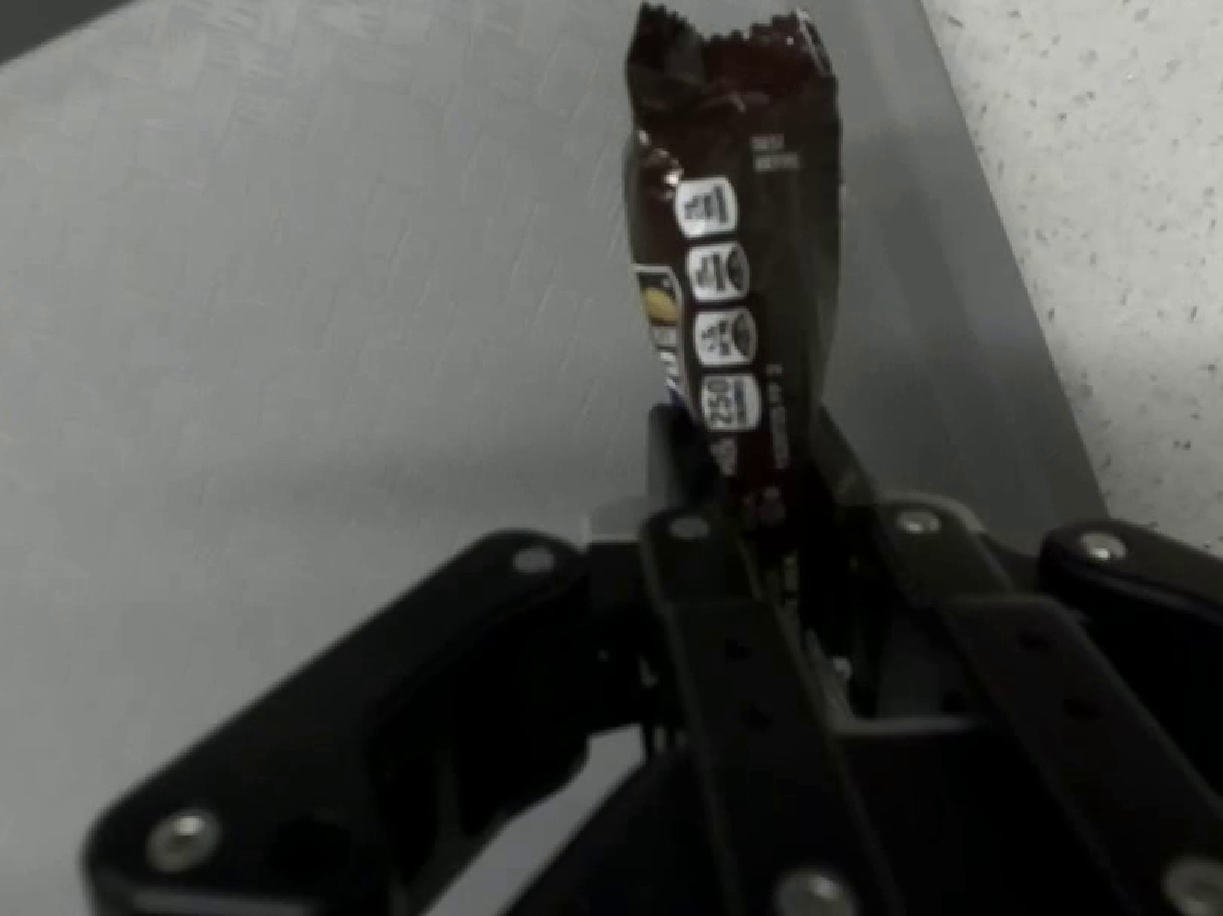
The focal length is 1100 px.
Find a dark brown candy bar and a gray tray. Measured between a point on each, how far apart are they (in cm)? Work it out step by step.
Dark brown candy bar: pixel (736, 110), depth: about 13.3 cm
Gray tray: pixel (104, 332), depth: about 23.8 cm
Offset in the image plane: about 12.0 cm
Depth offset = 23.8 - 13.3 = 10.5 cm
Total distance = sqrt(offset in the image plane^2 + depth offset^2) = sqrt(12.0^2 + 10.5^2) = 15.9 cm
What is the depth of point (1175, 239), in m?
0.23
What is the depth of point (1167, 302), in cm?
23.7
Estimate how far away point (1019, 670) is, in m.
0.09
